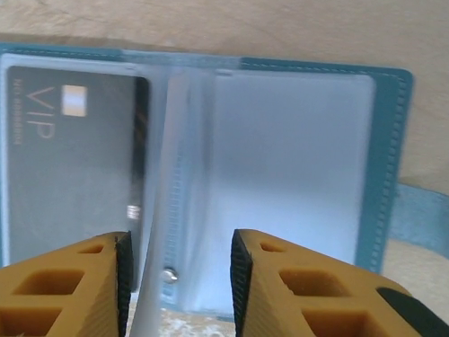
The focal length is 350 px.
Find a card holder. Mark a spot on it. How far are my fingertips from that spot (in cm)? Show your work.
Where the fingertips would meet: at (182, 246), depth ≈ 9.4 cm
Card holder: at (288, 147), depth ≈ 12.7 cm
Forward = object depth − fingertip depth = 12.7 − 9.4 = 3.3 cm
Right of the fingertips ≈ 3.8 cm
Down from the fingertips ≈ -2.4 cm
Straight-line distance = √(forward² + right² + down²) = √(3.3² + 3.8² + (-2.4)²) = 5.6 cm
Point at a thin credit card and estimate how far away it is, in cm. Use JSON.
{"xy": [75, 130], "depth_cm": 13.2}
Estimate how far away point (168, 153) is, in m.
0.131
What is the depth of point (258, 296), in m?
0.067
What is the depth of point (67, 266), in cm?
7.1
